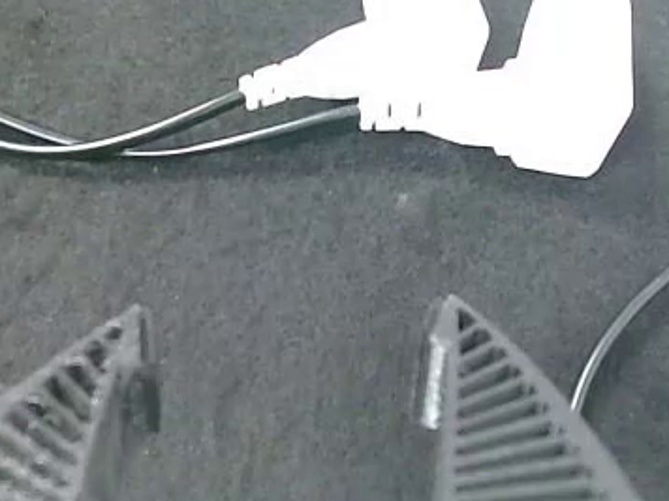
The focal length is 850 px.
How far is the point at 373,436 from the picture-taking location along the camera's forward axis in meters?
0.19

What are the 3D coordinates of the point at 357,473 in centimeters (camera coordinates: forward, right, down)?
(18.6, 0.5, 4.8)

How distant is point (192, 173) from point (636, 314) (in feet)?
0.35

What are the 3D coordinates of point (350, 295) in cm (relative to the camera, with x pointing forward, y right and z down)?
(20.2, 0.4, 1.1)

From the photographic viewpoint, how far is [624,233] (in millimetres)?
212

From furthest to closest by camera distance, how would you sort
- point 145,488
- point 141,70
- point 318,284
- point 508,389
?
point 141,70
point 318,284
point 145,488
point 508,389

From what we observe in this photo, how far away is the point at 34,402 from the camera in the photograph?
10.2 cm

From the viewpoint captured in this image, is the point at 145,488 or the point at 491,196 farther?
the point at 491,196

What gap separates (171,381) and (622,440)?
0.10m

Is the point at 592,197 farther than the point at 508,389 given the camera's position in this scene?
Yes

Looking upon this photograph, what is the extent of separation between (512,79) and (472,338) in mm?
92

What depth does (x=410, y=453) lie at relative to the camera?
0.619ft

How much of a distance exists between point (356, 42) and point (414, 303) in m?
0.06

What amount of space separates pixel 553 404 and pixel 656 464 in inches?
3.50

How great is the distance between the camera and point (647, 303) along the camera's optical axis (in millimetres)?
200

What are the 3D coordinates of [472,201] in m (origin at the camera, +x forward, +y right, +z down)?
(0.213, 0.033, -0.012)

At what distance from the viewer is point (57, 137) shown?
0.692ft

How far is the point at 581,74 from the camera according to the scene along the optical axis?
7.86 inches

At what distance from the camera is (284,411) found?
19.0cm

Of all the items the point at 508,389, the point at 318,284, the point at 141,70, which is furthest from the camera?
the point at 141,70

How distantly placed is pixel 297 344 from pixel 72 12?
113 mm

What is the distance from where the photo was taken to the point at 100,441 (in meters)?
0.10
